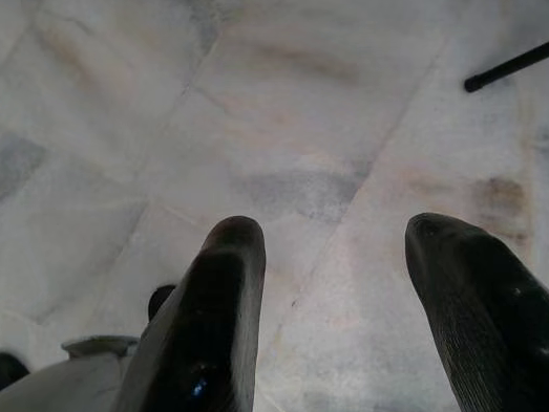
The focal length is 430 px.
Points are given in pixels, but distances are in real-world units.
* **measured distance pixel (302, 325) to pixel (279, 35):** 47.5 cm
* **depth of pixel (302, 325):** 65.8 cm
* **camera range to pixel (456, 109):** 68.8 cm
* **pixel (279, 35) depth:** 70.0 cm
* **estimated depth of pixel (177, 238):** 67.0 cm
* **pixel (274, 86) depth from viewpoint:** 69.1 cm
